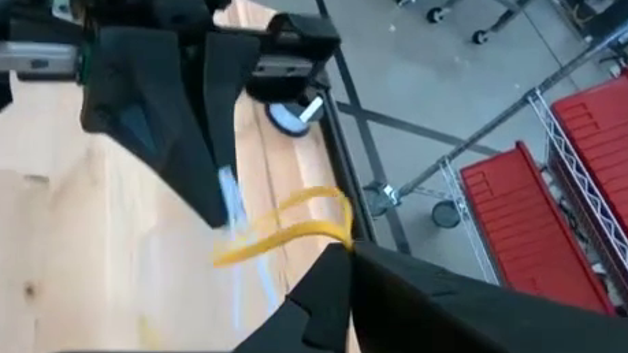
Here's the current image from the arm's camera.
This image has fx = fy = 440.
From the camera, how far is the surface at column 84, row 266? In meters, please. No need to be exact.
~0.33 meters
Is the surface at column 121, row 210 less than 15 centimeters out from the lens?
no
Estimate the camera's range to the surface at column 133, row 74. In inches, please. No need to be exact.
~7 inches
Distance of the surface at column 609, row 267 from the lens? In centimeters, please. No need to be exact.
~107 centimeters
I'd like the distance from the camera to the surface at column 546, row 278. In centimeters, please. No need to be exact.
~118 centimeters
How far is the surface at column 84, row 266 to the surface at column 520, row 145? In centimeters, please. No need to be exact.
~131 centimeters
